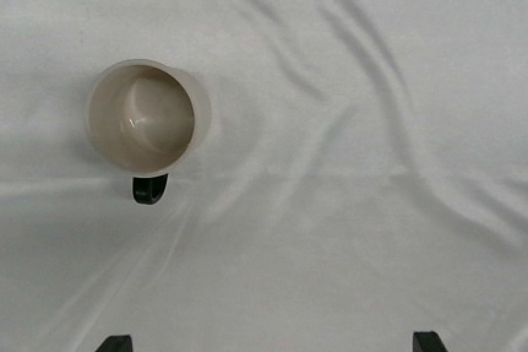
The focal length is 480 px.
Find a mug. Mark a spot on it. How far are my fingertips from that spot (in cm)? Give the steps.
Where the fingertips would meet: pixel (275, 340), depth ≈ 16.4 cm
Mug: pixel (147, 107), depth ≈ 45.9 cm
Ahead = object depth − fingertip depth = 45.9 − 16.4 = 29.5 cm
Right of the fingertips ≈ -14.4 cm
Down from the fingertips ≈ -11.8 cm
Straight-line distance = √(ahead² + right² + down²) = √(29.5² + (-14.4)² + (-11.8)²) = 34.9 cm
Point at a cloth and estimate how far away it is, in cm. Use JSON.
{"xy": [397, 37], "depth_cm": 45.6}
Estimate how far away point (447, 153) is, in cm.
47.7
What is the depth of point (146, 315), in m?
0.499
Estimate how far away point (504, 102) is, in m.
0.468
